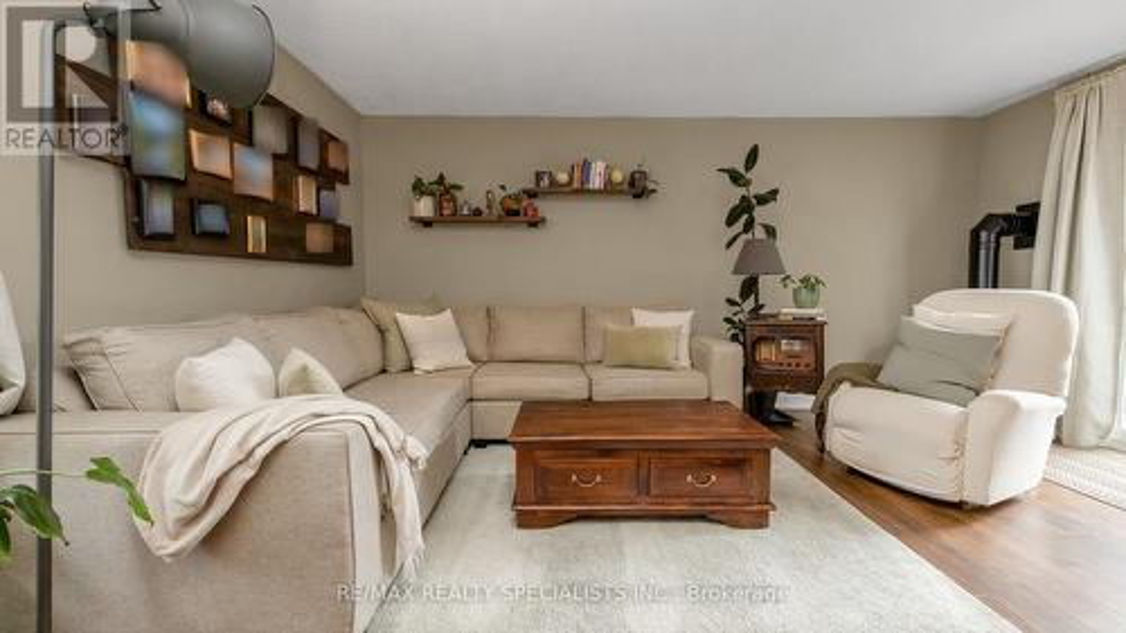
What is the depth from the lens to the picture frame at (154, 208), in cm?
211.5
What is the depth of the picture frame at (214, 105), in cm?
243.2
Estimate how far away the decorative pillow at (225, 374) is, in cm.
163.8
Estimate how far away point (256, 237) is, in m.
2.783
